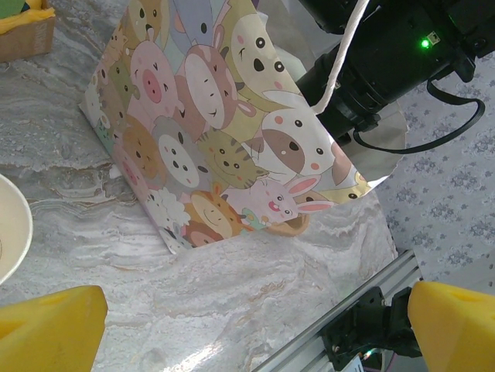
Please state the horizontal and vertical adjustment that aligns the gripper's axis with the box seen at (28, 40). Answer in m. Left 0.232 meters and up 0.074 meters.
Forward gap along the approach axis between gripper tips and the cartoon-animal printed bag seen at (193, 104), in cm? 14.2 centimeters.
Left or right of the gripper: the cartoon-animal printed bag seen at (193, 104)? Left.
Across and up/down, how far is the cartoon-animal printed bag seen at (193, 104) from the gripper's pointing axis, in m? Left 0.042 meters and up 0.033 meters.
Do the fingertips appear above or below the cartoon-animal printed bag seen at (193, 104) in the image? Below.
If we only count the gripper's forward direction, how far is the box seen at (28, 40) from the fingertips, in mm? 269 millimeters.
